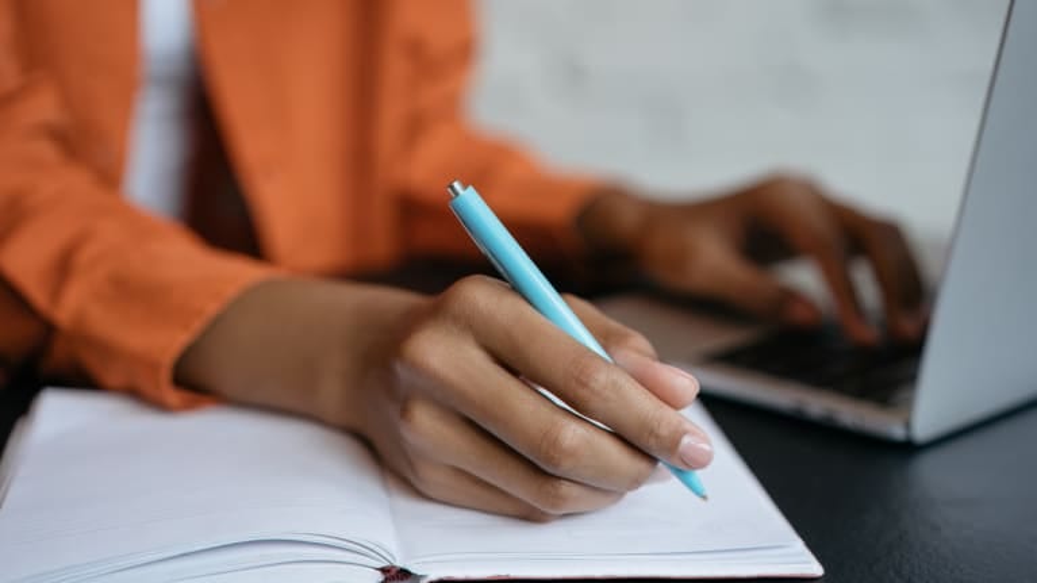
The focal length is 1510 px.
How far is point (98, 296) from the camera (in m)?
0.626
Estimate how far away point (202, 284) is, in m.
0.615
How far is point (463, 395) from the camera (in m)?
0.504
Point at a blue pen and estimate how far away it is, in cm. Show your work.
Position in the image: (532, 288)
Edges: (450, 183), (699, 497)
Size in the image = √((699 − 450)² + (497 − 183)²) = 401 px
True size ≈ 13.2 cm
Distance from the camera = focal length × true size / size in the image = 1510 × 13.2 / 401 = 49.7 cm
